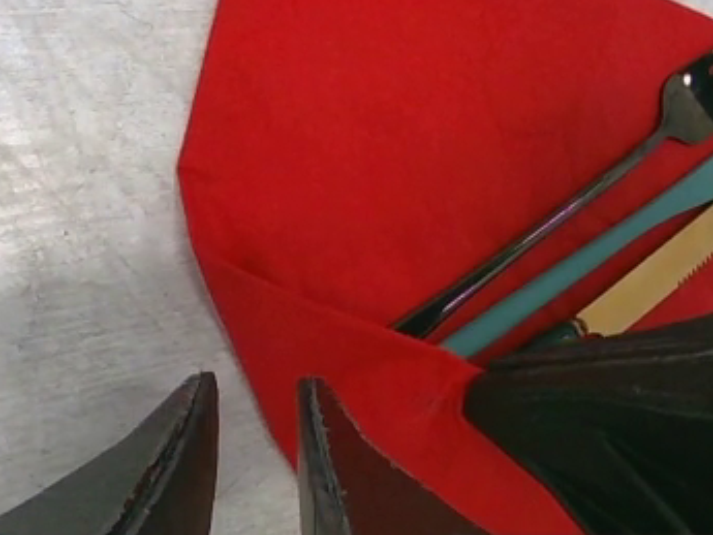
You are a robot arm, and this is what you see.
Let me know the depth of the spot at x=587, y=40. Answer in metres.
0.247 m

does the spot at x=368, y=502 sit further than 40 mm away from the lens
yes

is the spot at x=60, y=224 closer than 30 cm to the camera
yes

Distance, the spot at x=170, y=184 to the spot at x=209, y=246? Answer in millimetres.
18 mm

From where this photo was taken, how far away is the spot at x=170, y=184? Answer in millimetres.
194 mm

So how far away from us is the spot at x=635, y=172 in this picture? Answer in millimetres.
256 mm

